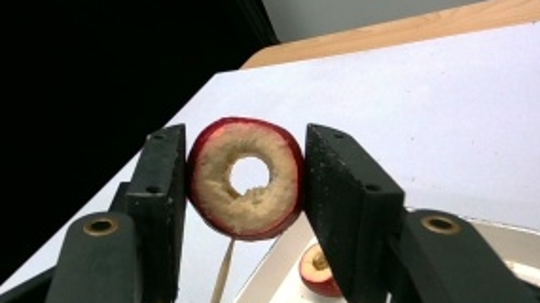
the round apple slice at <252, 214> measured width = 2 cm.
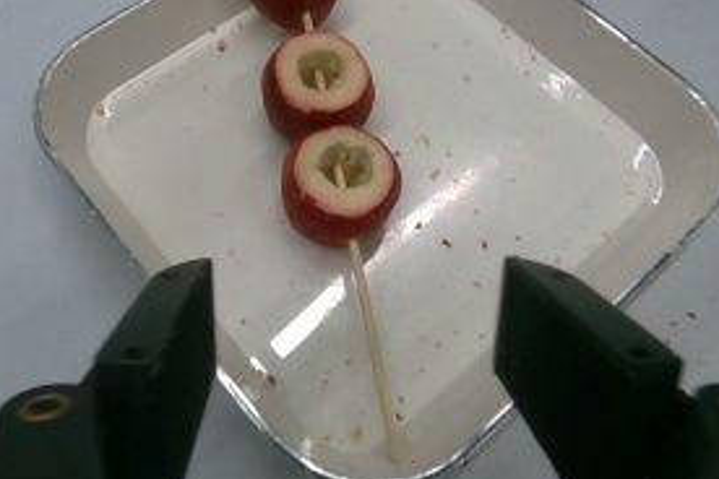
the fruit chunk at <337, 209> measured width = 3 cm.
